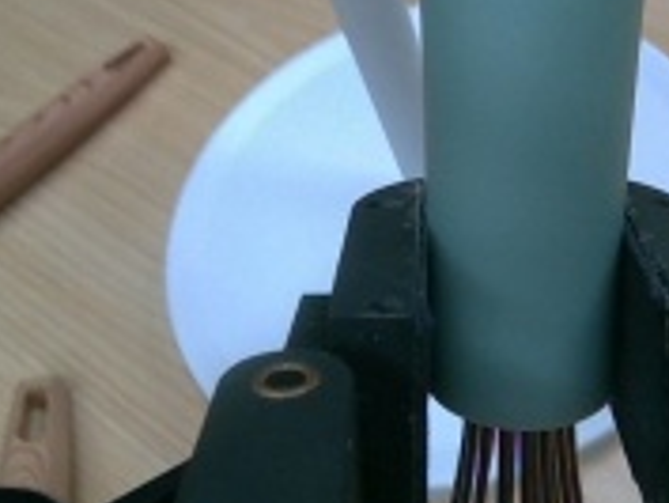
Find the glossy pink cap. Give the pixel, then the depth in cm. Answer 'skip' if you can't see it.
skip

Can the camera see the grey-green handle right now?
yep

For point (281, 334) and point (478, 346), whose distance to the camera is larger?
point (281, 334)

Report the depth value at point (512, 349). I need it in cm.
approx. 8.9 cm

